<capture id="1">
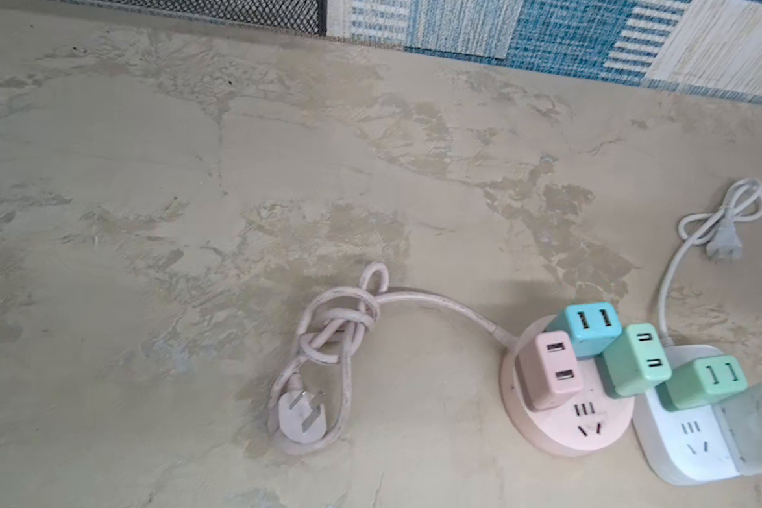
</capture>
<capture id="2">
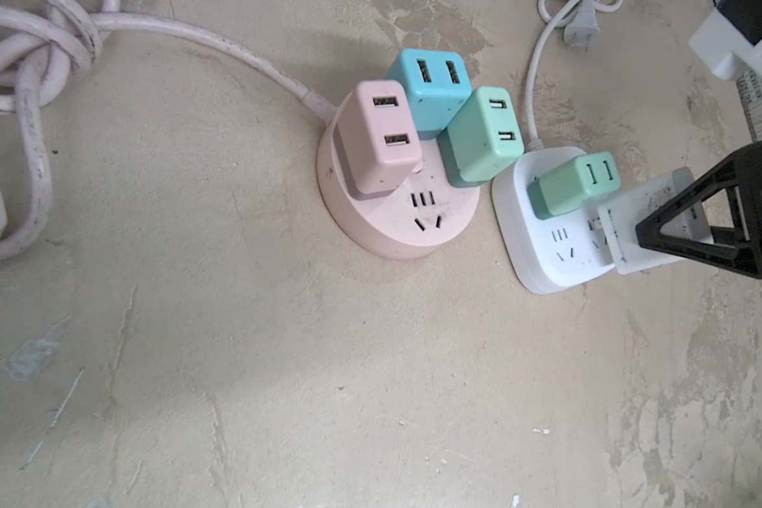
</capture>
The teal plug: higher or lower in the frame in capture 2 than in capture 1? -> higher
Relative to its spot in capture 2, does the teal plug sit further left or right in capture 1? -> right
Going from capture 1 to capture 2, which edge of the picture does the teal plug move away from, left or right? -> right
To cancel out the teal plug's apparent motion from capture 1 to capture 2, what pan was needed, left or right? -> left
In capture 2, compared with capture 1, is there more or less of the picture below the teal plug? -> more
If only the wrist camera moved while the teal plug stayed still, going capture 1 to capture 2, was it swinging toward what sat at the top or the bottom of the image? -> the bottom
